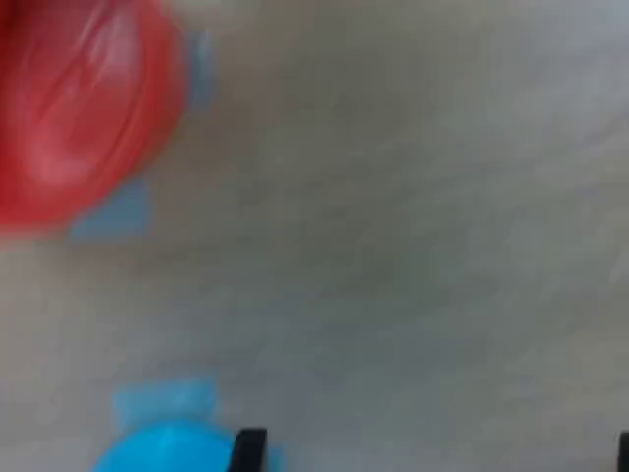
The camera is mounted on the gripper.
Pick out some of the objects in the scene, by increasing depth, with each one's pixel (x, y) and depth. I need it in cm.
1. red plastic bowl: [90, 90]; 23.0 cm
2. blue plastic bowl: [177, 445]; 23.2 cm
3. blue tape piece: [200, 75]; 23.3 cm
4. blue tape piece: [126, 213]; 24.5 cm
5. blue tape piece: [133, 406]; 26.2 cm

